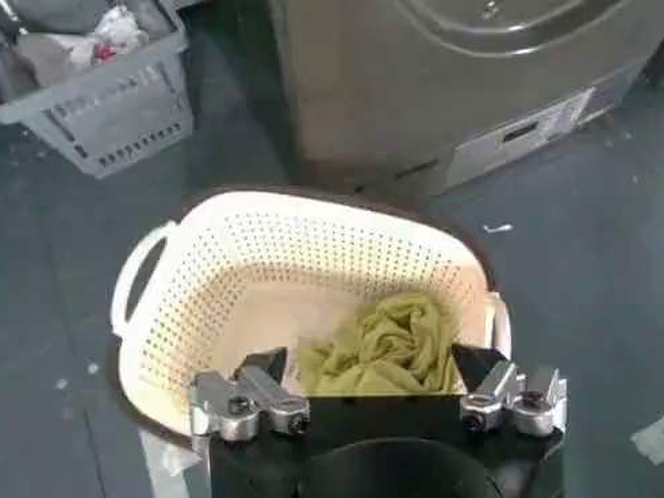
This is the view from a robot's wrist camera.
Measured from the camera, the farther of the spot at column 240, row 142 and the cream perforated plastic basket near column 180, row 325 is the spot at column 240, row 142.
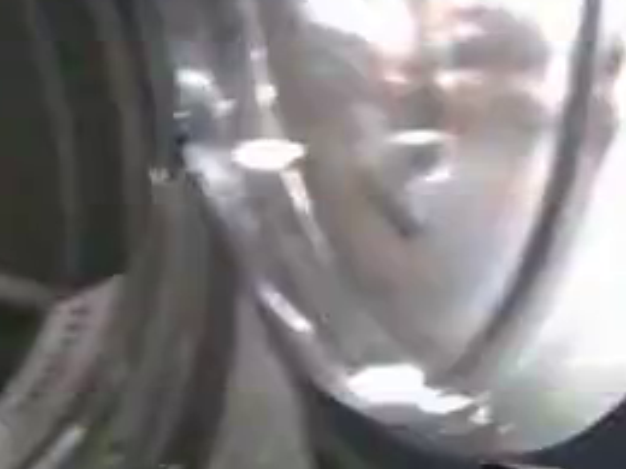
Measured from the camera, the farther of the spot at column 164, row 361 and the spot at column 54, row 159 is the spot at column 54, row 159.
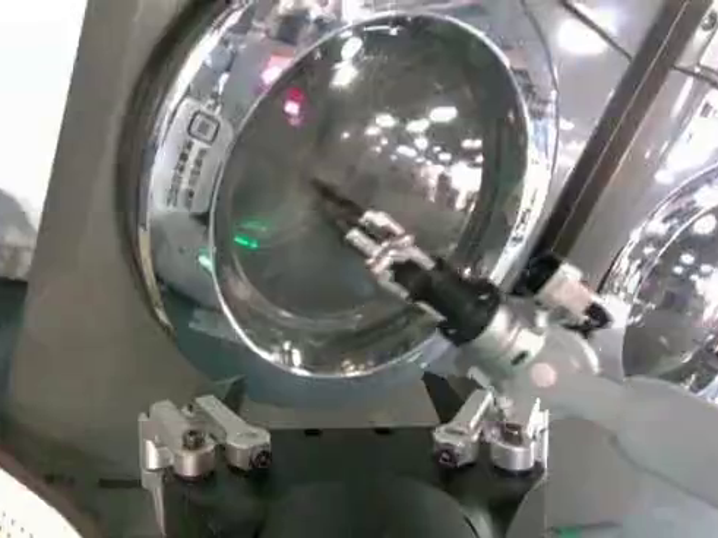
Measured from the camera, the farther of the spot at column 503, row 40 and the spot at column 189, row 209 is the spot at column 503, row 40.
